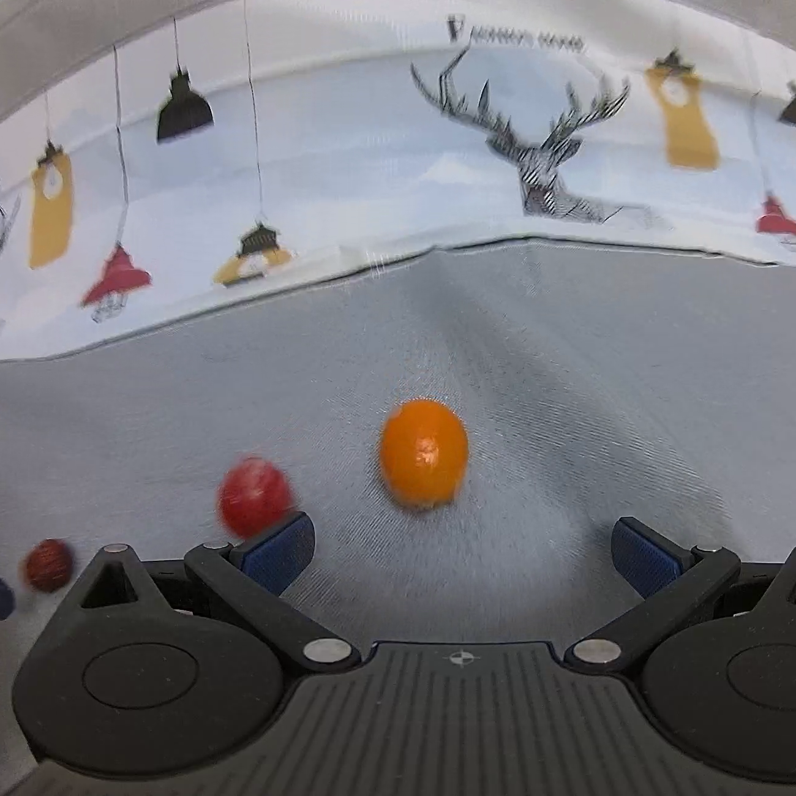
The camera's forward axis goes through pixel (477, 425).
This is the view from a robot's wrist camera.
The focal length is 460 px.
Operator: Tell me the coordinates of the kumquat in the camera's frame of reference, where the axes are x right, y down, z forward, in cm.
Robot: (-1.4, 1.5, 16.1)
